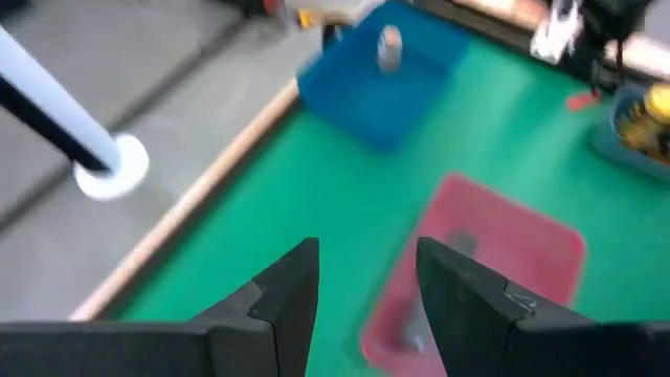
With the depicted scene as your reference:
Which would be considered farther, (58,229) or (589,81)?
(58,229)

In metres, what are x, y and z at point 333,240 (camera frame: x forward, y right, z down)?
(0.476, -0.006, 0.068)

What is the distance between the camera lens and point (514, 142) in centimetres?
55.4

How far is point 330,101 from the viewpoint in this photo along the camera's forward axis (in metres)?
0.584

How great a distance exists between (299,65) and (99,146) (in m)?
0.996

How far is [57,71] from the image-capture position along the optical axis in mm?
1759

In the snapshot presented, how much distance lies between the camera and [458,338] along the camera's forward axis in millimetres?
76

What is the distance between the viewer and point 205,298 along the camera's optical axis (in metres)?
0.437

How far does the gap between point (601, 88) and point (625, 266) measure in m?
0.330

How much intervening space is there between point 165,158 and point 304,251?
1.641m

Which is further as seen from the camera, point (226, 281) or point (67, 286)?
point (67, 286)

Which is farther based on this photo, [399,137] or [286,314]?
[399,137]

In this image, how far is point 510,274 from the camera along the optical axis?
440 millimetres

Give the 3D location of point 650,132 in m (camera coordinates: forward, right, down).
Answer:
(0.476, 0.443, -0.084)

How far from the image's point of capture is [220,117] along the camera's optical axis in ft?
5.356

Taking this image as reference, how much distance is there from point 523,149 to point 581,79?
0.205m

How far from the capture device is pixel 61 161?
1515mm

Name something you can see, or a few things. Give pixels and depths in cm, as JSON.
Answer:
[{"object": "pale round-topped jar", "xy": [389, 47], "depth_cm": 57.5}]
